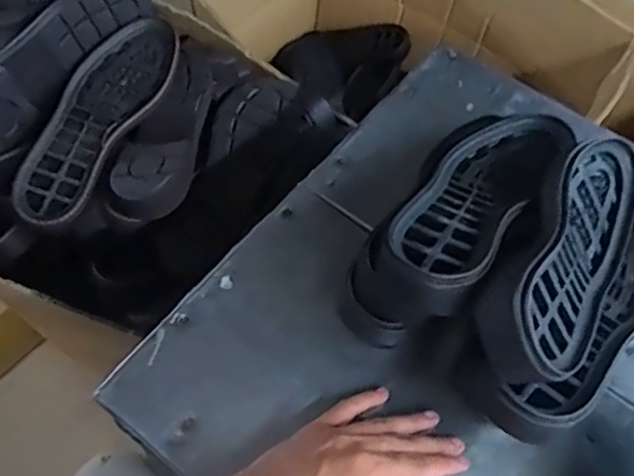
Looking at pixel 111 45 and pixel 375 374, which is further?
pixel 111 45

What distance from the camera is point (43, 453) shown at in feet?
3.693

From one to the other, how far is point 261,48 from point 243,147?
59.3 centimetres

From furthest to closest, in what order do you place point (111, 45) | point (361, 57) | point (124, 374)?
point (361, 57) > point (111, 45) > point (124, 374)

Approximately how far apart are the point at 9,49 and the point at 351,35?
0.736 m

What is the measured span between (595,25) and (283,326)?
0.780 m

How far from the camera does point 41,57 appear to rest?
694 mm

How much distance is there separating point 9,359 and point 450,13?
1.040 meters

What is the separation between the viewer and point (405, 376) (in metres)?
0.486

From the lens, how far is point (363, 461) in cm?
38.4

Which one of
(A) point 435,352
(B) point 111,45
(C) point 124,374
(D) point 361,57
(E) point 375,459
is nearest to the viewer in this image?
(E) point 375,459

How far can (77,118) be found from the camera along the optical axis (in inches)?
27.31

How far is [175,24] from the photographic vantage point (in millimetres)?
894

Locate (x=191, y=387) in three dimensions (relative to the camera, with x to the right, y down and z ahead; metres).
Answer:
(-0.091, 0.109, 0.453)

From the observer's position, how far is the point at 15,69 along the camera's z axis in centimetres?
67.8

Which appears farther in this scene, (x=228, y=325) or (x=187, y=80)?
(x=187, y=80)

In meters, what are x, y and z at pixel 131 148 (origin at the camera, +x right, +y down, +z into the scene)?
(-0.204, -0.098, 0.694)

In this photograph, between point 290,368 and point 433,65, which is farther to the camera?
point 433,65

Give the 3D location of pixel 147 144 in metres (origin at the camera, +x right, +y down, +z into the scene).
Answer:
(-0.187, -0.102, 0.695)

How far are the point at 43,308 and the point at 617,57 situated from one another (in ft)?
3.532

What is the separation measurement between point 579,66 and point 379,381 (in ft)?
2.598

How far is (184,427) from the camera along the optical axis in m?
0.439

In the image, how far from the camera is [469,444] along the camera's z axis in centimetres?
45.8
